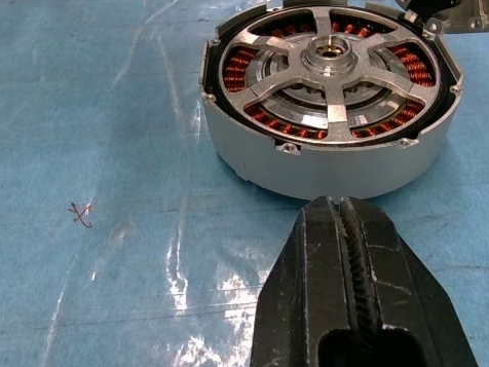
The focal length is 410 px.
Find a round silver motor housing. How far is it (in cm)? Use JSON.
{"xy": [354, 161], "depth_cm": 12.4}
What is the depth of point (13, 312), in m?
0.113
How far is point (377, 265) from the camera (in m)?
0.068
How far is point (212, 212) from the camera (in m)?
0.136
